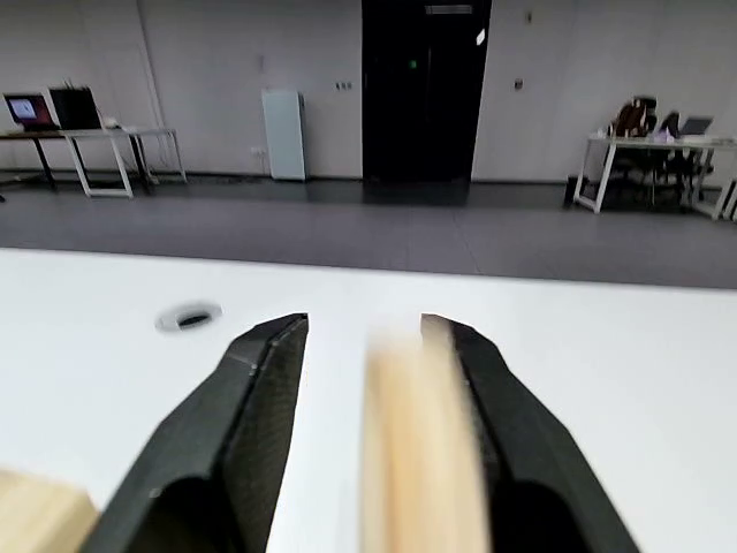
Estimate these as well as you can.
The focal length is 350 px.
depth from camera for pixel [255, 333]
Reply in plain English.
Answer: About 78 mm.
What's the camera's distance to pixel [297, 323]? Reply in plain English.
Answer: It's 89 mm away.
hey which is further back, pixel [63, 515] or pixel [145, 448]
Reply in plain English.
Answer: Pixel [63, 515], by depth.
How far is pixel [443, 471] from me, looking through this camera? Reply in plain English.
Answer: It's about 65 mm away.
